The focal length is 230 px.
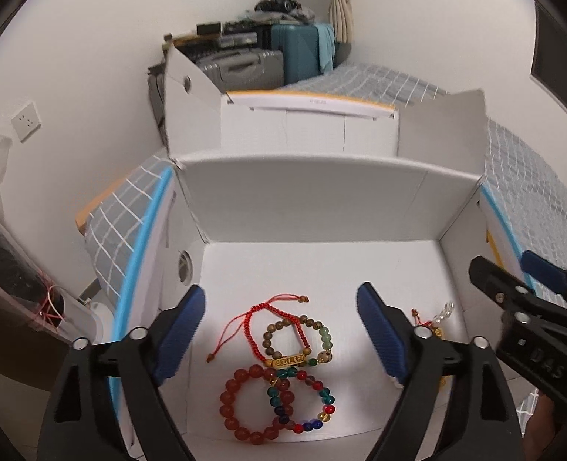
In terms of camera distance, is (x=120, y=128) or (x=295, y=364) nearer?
(x=295, y=364)

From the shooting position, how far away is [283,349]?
0.196 m

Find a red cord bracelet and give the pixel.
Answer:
(247,331)

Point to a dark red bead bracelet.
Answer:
[230, 401]

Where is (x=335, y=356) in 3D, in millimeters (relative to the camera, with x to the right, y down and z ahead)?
(51, 122, 193)

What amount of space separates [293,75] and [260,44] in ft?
0.620

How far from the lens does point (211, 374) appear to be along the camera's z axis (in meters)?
0.177

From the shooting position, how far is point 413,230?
0.854 ft

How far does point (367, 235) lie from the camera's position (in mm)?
266

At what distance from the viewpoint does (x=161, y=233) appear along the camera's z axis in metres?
0.152

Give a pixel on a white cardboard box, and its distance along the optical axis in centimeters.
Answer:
(319,268), 25.2 centimeters

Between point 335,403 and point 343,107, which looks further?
point 343,107

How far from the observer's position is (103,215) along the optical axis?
0.295m

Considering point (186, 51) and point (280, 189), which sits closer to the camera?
point (280, 189)

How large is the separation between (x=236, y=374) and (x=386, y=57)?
1.329m

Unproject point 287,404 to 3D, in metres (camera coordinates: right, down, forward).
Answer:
(0.004, 0.155, 0.159)

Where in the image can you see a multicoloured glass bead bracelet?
[328, 398]

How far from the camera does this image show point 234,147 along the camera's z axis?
382 millimetres

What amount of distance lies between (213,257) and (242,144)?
0.223 meters

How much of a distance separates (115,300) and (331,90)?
0.827 metres

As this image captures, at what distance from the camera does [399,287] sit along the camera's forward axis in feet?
0.780
